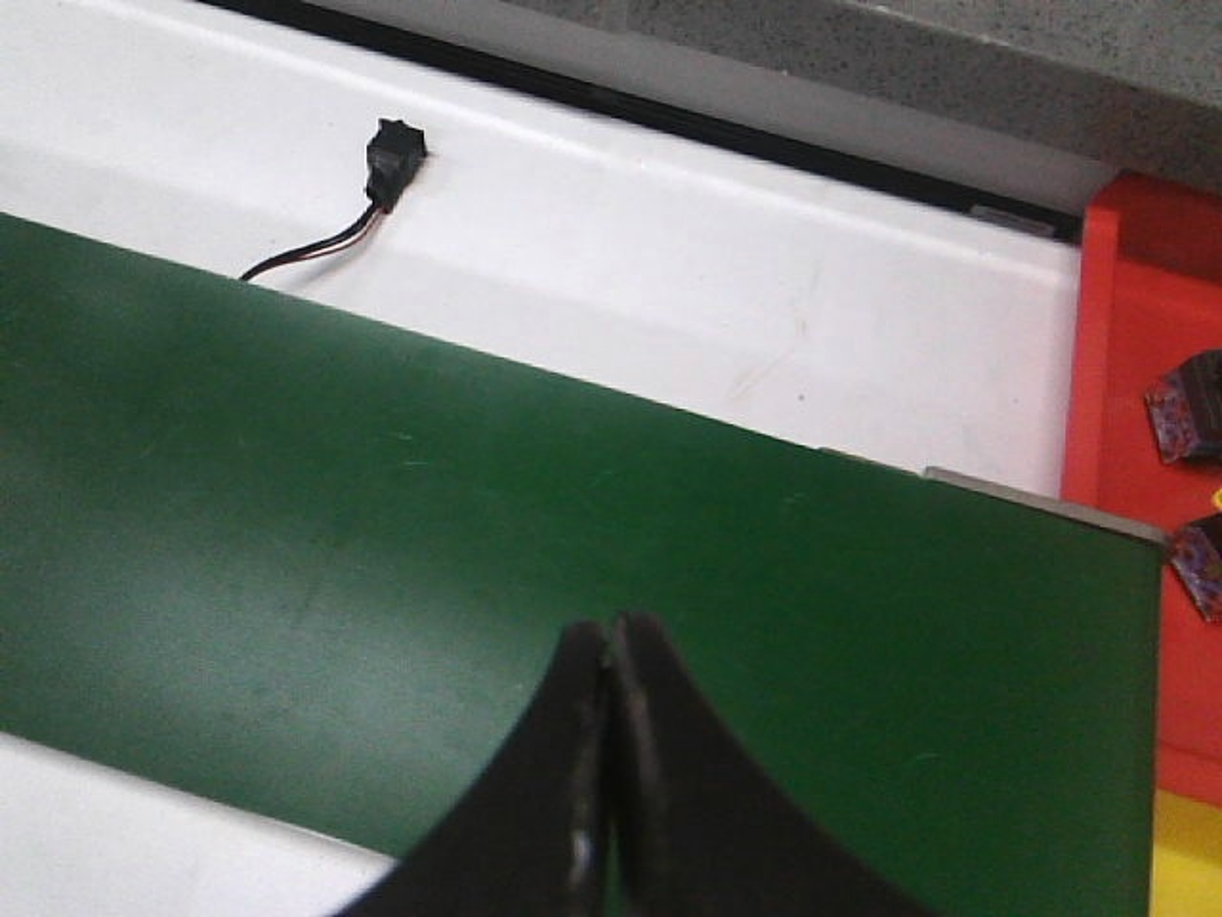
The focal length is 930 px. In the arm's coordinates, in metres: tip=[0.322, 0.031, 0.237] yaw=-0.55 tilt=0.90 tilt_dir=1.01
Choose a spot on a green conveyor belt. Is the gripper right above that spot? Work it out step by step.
Green conveyor belt: at (308, 533)
Going straight down, the gripper lands at: (624, 853)
Offset right in the image: about -0.090 m
Offset up in the image: about 0.088 m
Image right, in the arm's axes = (cos(yaw), sin(yaw)) = (cos(-0.55), sin(-0.55)) = (0.853, -0.523)
Image up, in the arm's axes = (-sin(yaw), cos(yaw)) = (0.523, 0.853)
Move = offset right * image right + offset up * image up = -0.090 * (0.853, -0.523) + 0.088 * (0.523, 0.853) = (-0.031, 0.122) m
Target = tip + move = (0.322, 0.031) + (-0.031, 0.122) = (0.291, 0.153) m
Length of the move = sqrt((-0.031)^2 + 0.122^2) = 0.126 m
Lined up (within 0.02 m)? 0.126 >= 0.02, so no
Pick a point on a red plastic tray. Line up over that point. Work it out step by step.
Red plastic tray: at (1152, 249)
Going straight down, the gripper lands at: (624, 853)
Offset right in the image: about 0.237 m
Offset up in the image: about 0.239 m
Image right, in the arm's axes = (cos(yaw), sin(yaw)) = (cos(-0.55), sin(-0.55)) = (0.853, -0.523)
Image up, in the arm's axes = (-sin(yaw), cos(yaw)) = (0.523, 0.853)
Move = offset right * image right + offset up * image up = 0.237 * (0.853, -0.523) + 0.239 * (0.523, 0.853) = (0.327, 0.080) m
Target = tip + move = (0.322, 0.031) + (0.327, 0.080) = (0.649, 0.111) m
Length of the move = sqrt(0.327^2 + 0.080^2) = 0.337 m
Lined up before the move (within 0.02 m)? 0.337 >= 0.02, so no
